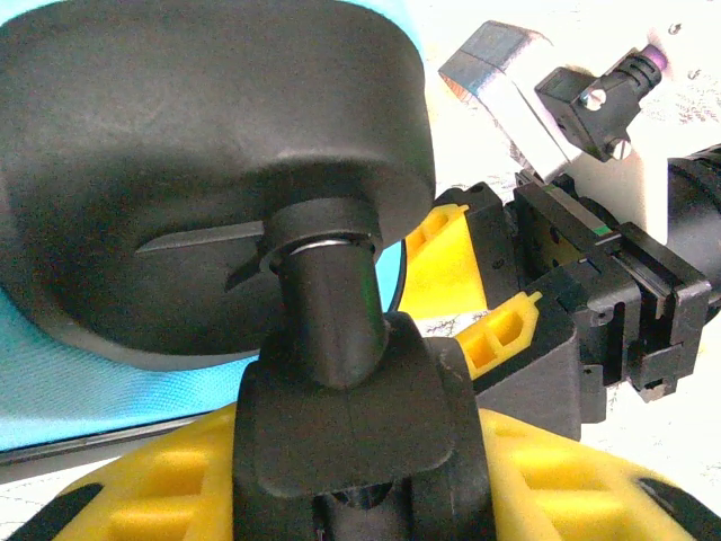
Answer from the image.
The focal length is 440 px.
<question>From where this photo was taken, how far away is the spot at pixel [673, 338]? I need it in cm. Round it. Return JSON.</question>
<answer>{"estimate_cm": 13}</answer>
<question>Please identify which of the spot at pixel [611, 442] and the spot at pixel [428, 498] is nearest the camera. Return JSON.</question>
<answer>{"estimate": "spot at pixel [428, 498]"}</answer>
<question>Which is nearer in depth, the spot at pixel [117, 340] or the spot at pixel [421, 432]? Return JSON.</question>
<answer>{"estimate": "spot at pixel [421, 432]"}</answer>
<question>Depth to the spot at pixel [2, 191], please. I need it in cm. Round it. Return JSON.</question>
<answer>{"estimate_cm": 6}</answer>
<question>Say whether the spot at pixel [372, 321] is located less than 4 cm from the camera that shot this. Return JSON.</question>
<answer>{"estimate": false}</answer>
<question>need distance the spot at pixel [372, 321] to the spot at pixel [421, 432]
I need it in cm. Round it. Return JSON.</question>
<answer>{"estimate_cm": 2}</answer>
